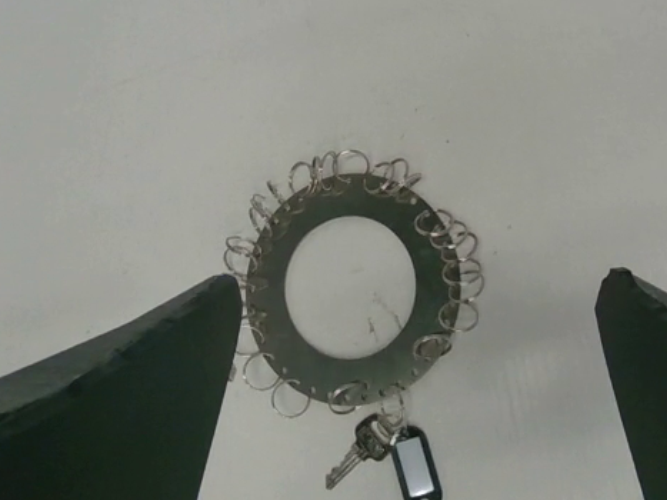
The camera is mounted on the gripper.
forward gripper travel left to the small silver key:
4.7 cm
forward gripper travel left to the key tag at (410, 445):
3.9 cm
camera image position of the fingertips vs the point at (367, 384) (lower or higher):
higher
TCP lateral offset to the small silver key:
2.7 cm to the left
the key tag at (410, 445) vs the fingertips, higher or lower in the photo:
lower
